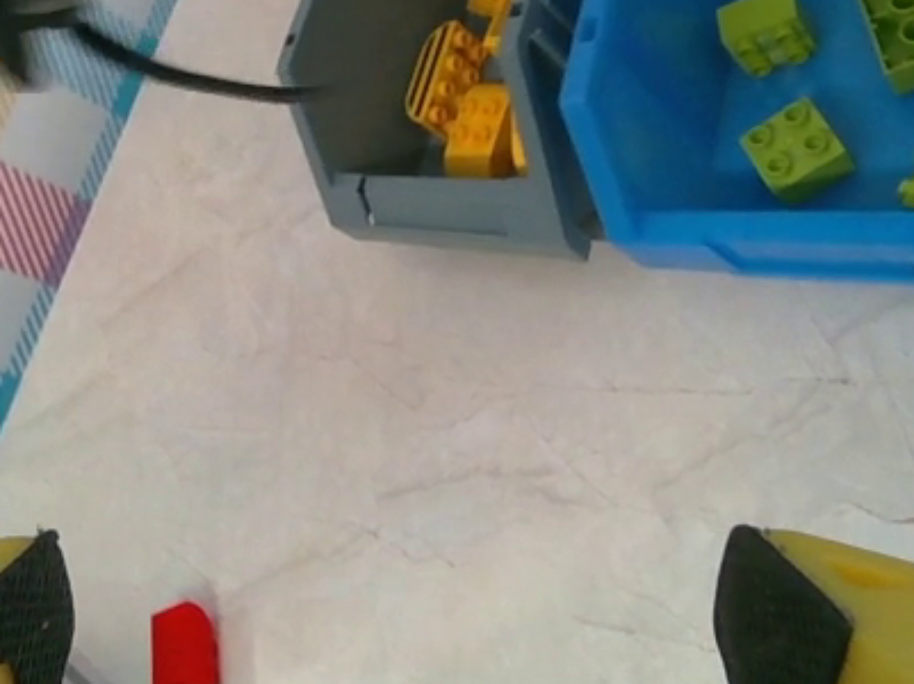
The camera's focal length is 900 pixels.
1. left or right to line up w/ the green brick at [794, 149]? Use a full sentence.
To line up with the green brick at [794, 149], the gripper must shift right.
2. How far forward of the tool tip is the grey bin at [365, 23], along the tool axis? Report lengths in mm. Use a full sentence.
Moving straight along its axis, the tool tip reaches the level of the grey bin at [365, 23] after 426 millimetres.
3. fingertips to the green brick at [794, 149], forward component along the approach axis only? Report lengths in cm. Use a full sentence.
Ignoring sideways offset, the green brick at [794, 149] is ahead of the fingertips along the tool axis by 27.7 centimetres.
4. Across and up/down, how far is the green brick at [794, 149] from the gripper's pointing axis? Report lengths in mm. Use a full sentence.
Aligning the claw with the green brick at [794, 149] in the end effector's frame takes 168 millimetres right and 54 millimetres down.
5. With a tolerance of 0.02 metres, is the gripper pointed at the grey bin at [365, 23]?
Nope.
